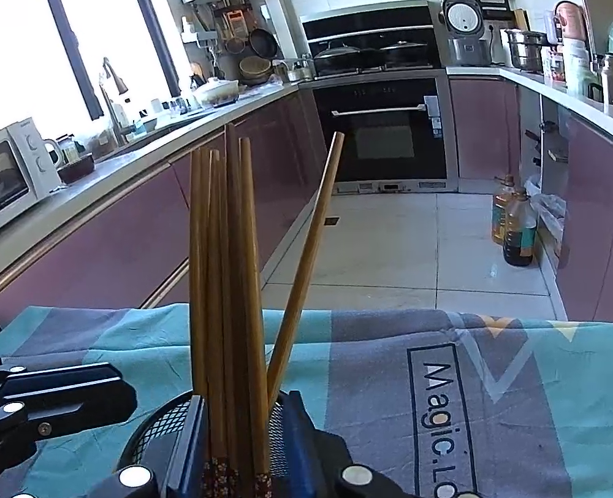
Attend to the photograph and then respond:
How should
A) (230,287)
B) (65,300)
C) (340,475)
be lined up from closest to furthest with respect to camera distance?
1. (340,475)
2. (230,287)
3. (65,300)

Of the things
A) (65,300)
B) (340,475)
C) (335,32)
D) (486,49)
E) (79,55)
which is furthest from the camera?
(335,32)

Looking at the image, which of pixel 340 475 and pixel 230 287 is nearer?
pixel 340 475

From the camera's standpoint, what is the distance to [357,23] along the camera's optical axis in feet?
6.97

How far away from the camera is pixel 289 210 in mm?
1949

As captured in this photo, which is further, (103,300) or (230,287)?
(103,300)

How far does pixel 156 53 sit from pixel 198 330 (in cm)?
234.8

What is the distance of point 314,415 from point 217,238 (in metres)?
0.16

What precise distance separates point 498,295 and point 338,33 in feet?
6.12

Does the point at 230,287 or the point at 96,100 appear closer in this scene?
the point at 230,287

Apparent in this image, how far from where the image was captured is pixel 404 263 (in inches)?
64.08

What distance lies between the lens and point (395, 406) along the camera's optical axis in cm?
23.2

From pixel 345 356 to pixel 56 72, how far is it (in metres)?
1.74

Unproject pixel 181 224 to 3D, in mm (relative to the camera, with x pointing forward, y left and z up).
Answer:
(1128, 384, 84)

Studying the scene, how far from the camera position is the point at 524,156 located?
1.64 metres

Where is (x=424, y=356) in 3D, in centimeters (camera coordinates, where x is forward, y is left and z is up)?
(26.1, -8.9, -7.5)

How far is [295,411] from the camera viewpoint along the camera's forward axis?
0.332 ft

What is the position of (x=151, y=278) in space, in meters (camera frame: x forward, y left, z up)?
(0.988, 0.429, -0.076)

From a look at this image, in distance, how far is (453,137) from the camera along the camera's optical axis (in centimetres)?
199.2

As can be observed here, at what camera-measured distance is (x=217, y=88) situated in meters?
1.82

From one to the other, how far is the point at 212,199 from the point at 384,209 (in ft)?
6.79

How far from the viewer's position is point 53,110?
1283mm

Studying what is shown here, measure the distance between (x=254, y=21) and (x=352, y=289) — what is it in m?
2.02
